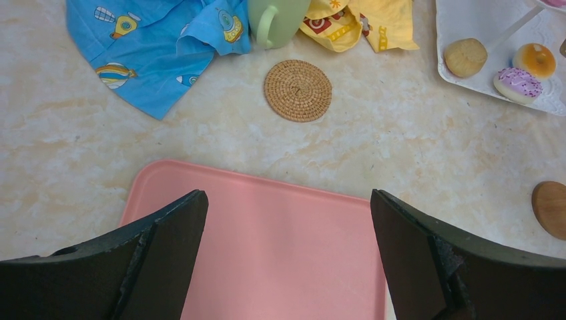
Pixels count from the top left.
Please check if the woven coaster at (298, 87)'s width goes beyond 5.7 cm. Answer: yes
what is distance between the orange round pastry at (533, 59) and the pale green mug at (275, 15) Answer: My estimate is 45.5 cm.
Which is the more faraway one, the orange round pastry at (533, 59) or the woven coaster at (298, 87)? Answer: That's the orange round pastry.
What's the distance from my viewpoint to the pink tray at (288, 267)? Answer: Roughly 33.1 cm.
